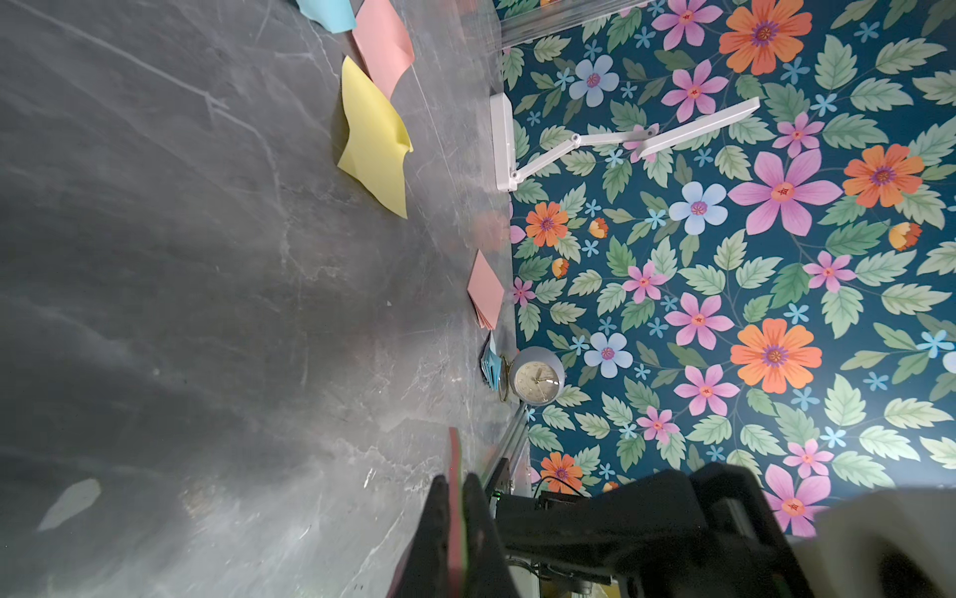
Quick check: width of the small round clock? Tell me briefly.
Around 8.5 centimetres across.

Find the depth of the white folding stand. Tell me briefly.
56.6 centimetres or so.

